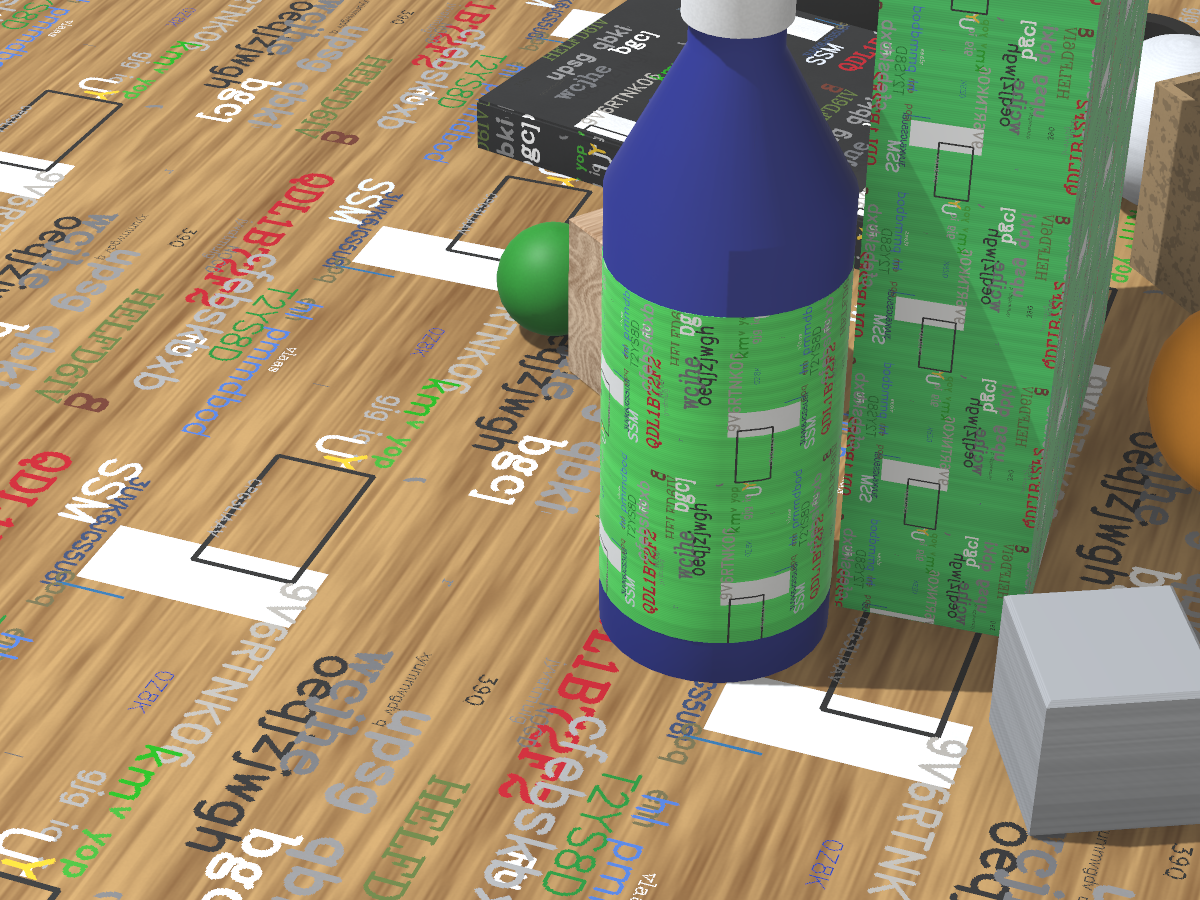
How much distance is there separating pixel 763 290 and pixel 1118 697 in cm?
14.2

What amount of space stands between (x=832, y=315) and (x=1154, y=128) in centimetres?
26.9

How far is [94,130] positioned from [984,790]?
1.627 ft

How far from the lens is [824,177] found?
69.5 centimetres

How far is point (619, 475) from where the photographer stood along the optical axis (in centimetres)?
74.7

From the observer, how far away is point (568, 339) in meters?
0.92

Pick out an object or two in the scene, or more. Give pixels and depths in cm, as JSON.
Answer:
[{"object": "bottle", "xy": [724, 357], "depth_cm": 70.5}, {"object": "ball", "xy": [537, 278], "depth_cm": 90.0}]

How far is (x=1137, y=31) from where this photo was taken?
32.74 inches

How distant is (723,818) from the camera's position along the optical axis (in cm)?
72.2

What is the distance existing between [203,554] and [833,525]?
19.9cm

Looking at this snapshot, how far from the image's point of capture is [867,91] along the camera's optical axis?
103.7 centimetres

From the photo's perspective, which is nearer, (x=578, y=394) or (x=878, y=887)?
(x=878, y=887)

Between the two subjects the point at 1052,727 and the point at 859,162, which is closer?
the point at 1052,727

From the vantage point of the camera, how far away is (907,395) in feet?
2.46

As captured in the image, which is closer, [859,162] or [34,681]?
[34,681]

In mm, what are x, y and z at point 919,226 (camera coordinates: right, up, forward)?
(87, 61, 719)

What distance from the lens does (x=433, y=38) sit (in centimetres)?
112.1

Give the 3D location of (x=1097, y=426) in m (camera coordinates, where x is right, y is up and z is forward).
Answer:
(0.167, 0.008, 0.882)
